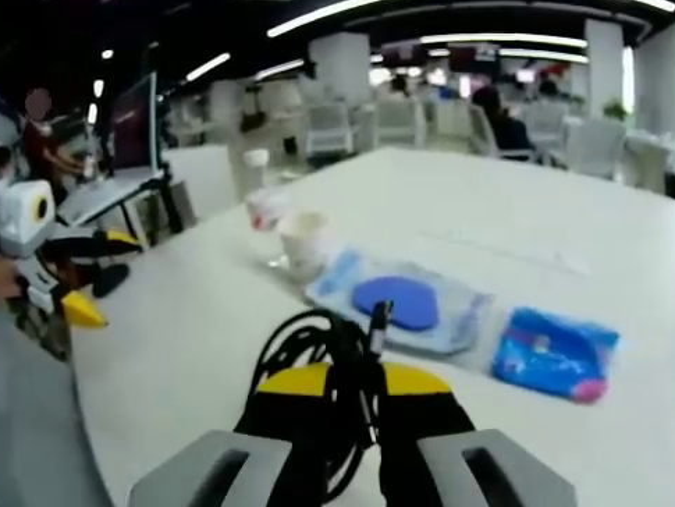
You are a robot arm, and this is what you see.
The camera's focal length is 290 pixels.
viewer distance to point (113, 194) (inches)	20.4
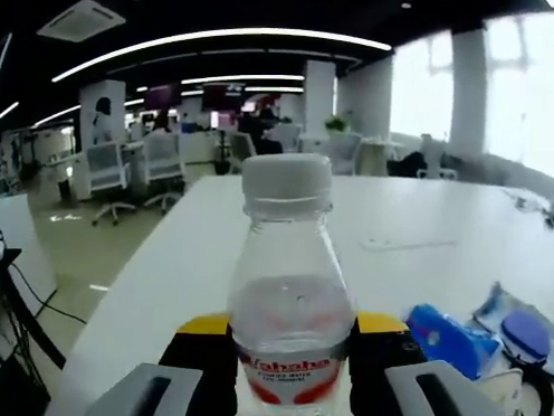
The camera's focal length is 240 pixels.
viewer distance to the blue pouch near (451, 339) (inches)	7.2
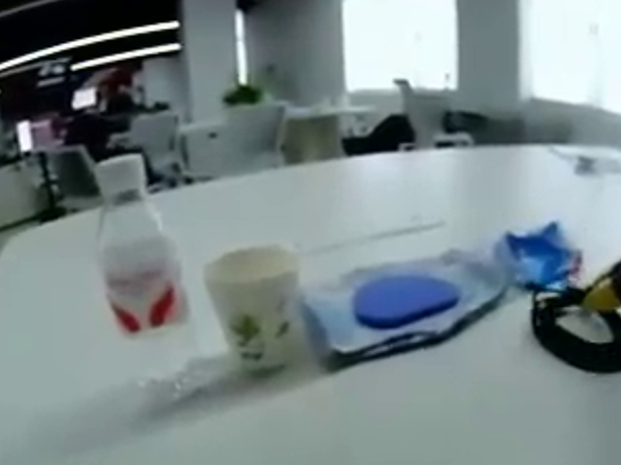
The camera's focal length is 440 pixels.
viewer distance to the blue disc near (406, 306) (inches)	15.2
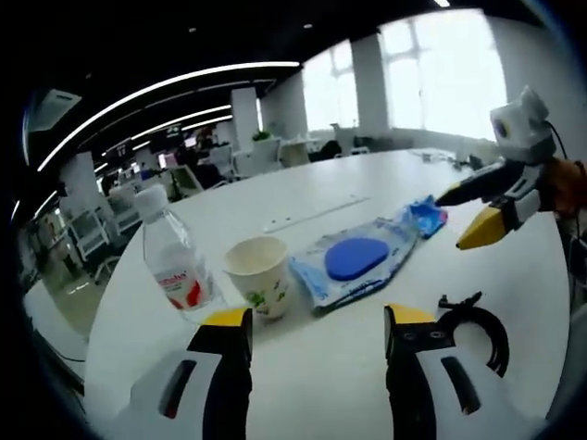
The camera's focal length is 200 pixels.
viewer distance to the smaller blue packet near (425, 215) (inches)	13.4
